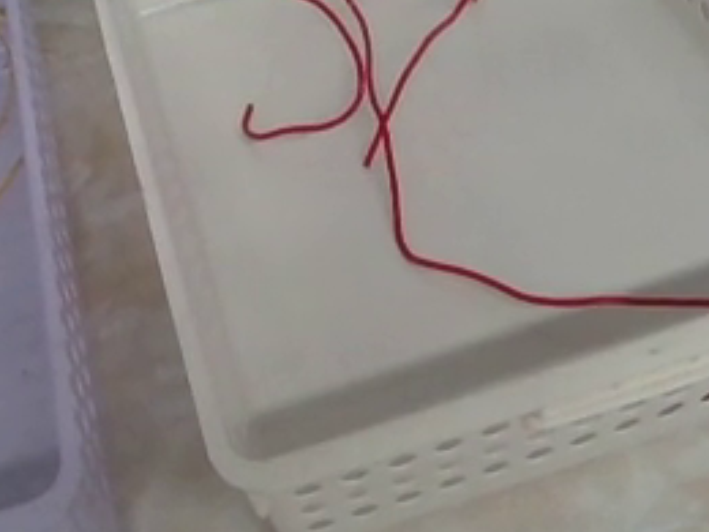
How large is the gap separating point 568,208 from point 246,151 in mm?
142

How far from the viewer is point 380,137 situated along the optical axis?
47.4 cm

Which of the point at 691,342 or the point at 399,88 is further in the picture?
the point at 399,88

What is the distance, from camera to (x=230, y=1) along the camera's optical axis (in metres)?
0.546

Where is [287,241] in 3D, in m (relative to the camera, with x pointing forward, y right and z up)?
(0.448, -0.028, 0.011)

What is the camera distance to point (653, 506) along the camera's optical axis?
36.8cm

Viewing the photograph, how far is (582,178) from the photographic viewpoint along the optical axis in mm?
448

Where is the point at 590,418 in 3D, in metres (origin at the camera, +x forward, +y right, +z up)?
(0.342, 0.071, -0.046)

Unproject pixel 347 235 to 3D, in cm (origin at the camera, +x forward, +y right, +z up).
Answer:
(44.7, -0.3, 1.3)

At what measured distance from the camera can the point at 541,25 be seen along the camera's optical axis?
1.650 ft

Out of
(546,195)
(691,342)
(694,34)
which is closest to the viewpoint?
(691,342)

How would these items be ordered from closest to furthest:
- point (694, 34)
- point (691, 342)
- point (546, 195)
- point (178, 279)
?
point (691, 342) < point (178, 279) < point (546, 195) < point (694, 34)

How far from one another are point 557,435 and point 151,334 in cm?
17.0

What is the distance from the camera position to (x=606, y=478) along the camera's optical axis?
37.6 centimetres

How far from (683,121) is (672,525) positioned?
175mm

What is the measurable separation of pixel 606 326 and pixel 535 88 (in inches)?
4.89

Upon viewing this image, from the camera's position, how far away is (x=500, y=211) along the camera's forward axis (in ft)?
1.458

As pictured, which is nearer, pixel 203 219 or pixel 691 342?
pixel 691 342

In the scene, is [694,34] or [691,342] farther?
[694,34]

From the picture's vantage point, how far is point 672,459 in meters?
0.377

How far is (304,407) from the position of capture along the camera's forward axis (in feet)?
1.320

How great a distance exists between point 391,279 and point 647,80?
5.77 inches

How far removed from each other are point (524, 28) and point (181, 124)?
0.165 metres
